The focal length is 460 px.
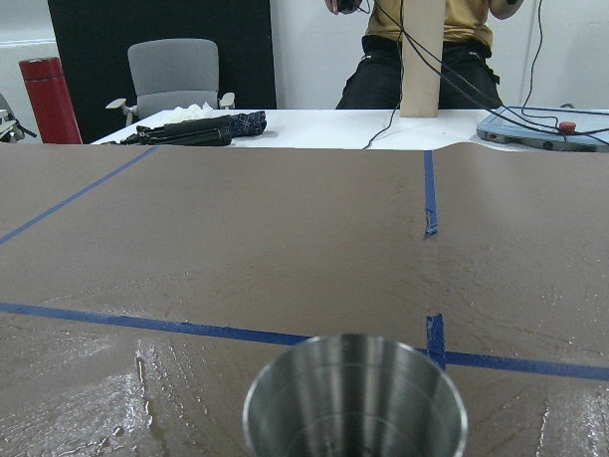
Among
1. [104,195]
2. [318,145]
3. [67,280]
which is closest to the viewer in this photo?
[67,280]

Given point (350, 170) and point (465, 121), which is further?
point (465, 121)

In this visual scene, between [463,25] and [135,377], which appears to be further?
[463,25]

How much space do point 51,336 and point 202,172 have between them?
319 mm

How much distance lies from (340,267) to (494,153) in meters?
0.332

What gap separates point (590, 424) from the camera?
22.8 centimetres

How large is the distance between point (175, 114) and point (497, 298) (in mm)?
1105

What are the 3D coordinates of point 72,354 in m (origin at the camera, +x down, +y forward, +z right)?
(0.081, 0.294, -0.149)

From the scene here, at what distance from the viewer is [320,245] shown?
406 millimetres

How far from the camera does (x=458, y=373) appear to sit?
0.262 meters

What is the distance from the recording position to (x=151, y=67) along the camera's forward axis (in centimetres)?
227.2

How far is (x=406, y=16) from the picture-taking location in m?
1.100

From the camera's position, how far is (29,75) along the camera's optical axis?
2.496ft

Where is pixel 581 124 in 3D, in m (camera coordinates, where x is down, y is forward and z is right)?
(-0.212, 0.950, 0.567)

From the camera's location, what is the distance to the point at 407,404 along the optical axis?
145 mm

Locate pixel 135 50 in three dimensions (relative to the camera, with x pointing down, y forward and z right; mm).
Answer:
(-859, 2234, -813)

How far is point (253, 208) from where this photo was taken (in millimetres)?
483

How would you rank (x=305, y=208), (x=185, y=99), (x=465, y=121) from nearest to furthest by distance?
(x=305, y=208), (x=465, y=121), (x=185, y=99)

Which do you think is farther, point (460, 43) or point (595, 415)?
point (460, 43)

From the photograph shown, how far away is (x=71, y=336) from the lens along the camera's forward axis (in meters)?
0.310

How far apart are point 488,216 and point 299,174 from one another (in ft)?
0.747

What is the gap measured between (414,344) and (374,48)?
4.740ft

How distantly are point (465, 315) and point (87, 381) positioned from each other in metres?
0.242
